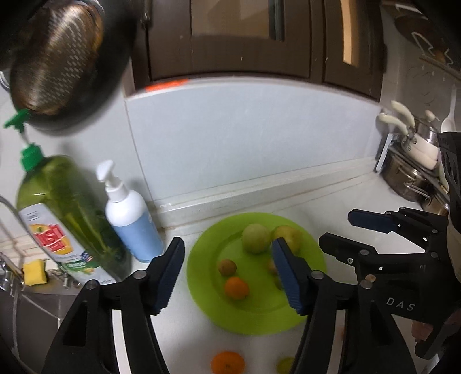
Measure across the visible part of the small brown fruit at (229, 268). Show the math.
Actual size ≈ 2.8 cm
Endpoints: (217, 268), (236, 268)
Size in pixels = 236 - 217 = 19 px
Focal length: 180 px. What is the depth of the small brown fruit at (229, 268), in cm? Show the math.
Depth = focal length * actual size / size in pixels = 180 * 2.8 / 19 = 26.5 cm
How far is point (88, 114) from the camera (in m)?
0.17
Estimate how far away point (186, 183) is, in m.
0.31
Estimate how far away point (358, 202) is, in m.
0.38
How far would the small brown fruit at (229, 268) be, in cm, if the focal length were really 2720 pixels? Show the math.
Depth = focal length * actual size / size in pixels = 2720 * 2.8 / 19 = 400.8 cm
